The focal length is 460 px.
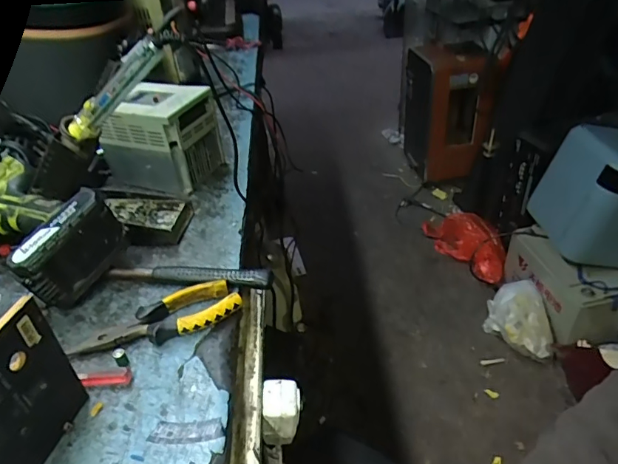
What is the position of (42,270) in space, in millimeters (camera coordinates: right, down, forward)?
(-246, 36, 427)

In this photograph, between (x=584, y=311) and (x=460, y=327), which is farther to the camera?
(x=460, y=327)

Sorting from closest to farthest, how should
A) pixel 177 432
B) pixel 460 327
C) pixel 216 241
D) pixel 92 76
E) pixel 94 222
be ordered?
pixel 177 432 < pixel 94 222 < pixel 216 241 < pixel 92 76 < pixel 460 327

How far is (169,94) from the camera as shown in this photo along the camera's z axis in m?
0.634

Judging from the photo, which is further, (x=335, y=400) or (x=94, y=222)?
(x=335, y=400)

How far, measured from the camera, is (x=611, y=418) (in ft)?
1.075

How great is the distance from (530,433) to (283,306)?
0.747 meters

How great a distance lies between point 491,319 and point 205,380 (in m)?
1.166

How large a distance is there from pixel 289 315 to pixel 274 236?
1.201 feet

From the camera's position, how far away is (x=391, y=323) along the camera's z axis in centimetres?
146.9

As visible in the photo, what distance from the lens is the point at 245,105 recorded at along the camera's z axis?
0.897 m

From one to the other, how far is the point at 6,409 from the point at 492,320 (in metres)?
1.302

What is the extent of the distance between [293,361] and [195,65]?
0.838m

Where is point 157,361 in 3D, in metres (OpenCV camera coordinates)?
(-0.136, 0.117, 0.416)

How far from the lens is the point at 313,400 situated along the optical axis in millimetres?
1280

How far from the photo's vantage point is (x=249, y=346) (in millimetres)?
459

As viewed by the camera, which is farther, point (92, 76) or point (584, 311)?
point (584, 311)

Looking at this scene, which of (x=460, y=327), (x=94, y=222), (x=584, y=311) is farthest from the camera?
(x=460, y=327)

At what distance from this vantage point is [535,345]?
50.62 inches

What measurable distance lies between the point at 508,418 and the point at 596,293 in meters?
0.402

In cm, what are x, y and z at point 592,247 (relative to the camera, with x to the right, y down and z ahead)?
(77.5, 4.3, 126.3)

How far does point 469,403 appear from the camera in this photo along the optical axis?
4.067 feet

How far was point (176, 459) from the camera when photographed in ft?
1.132
